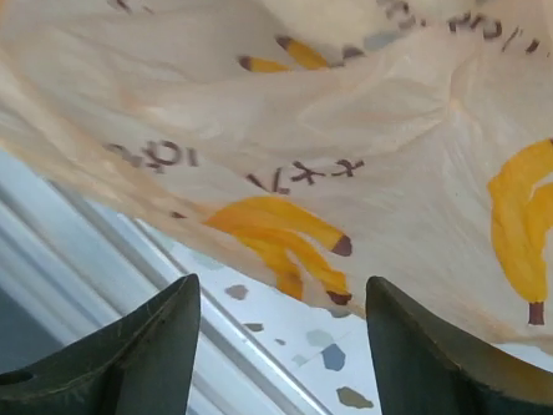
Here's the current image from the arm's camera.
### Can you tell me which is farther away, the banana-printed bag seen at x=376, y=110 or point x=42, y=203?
The more distant is point x=42, y=203.

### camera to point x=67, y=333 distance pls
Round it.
10 inches or so.

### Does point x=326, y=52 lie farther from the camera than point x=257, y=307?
nope

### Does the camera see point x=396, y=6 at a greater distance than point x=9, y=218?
nope

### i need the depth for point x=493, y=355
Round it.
Point x=493, y=355 sits about 3 inches away.

